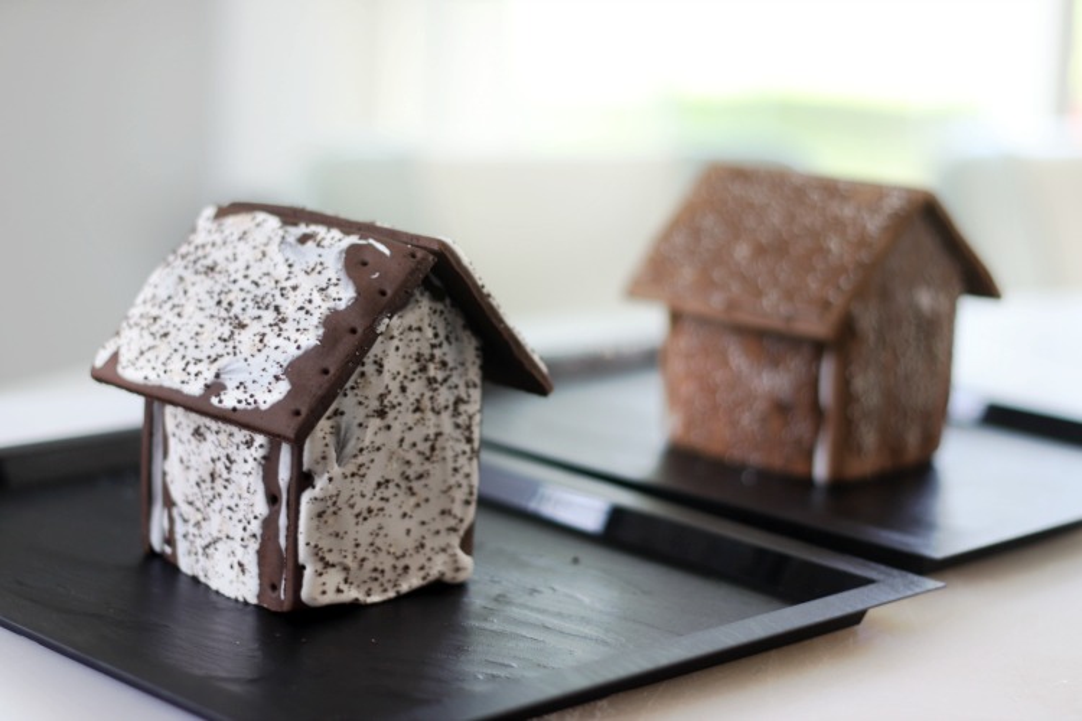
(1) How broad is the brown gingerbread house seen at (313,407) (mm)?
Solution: roughly 148 mm
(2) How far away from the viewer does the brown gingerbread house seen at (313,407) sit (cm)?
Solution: The brown gingerbread house seen at (313,407) sits about 81.1 cm away.
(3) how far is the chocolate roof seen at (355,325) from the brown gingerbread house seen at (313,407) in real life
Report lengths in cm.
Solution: That's roughly 3.5 cm.
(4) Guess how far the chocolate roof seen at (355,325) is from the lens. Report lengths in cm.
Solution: It's about 82.6 cm away.
